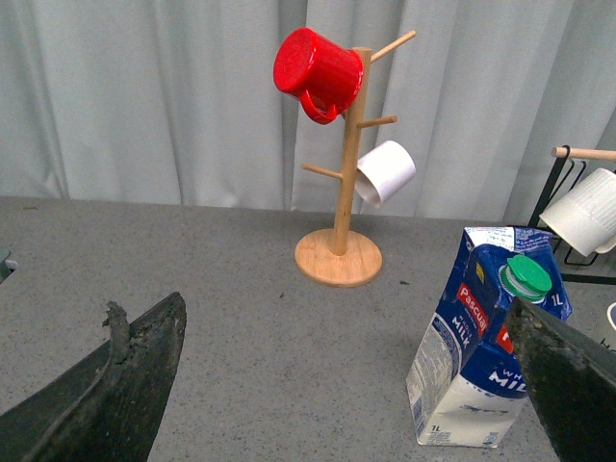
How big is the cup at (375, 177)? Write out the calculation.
Actual span ~ 8.8 cm
Endpoints: (359, 193), (405, 151)
Apparent span = sqrt((405 - 359)**2 + (193 - 151)**2) = 62 px
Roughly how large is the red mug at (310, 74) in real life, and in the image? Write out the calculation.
Actual span ~ 9.2 cm
Endpoints: (276, 57), (355, 96)
Apparent span = sqrt((355 - 276)**2 + (96 - 57)**2) = 88 px
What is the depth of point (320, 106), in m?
0.404
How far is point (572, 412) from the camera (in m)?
0.078
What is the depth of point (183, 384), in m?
0.390
